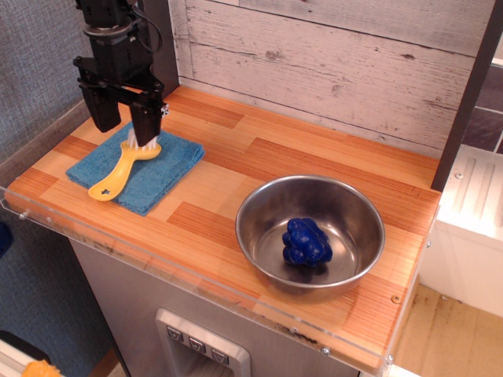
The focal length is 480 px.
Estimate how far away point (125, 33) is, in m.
0.39
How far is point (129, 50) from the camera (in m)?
0.41
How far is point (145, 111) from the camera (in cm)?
42.1
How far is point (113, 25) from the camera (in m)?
0.39
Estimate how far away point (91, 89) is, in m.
0.44
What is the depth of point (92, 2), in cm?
37.4
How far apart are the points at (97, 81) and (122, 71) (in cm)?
4.9
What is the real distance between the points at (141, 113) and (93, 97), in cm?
6.0
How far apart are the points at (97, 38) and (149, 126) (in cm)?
9.3
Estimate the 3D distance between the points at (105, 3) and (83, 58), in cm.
8.7
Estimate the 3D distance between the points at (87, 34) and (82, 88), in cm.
6.9
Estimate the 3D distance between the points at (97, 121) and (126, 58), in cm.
8.2
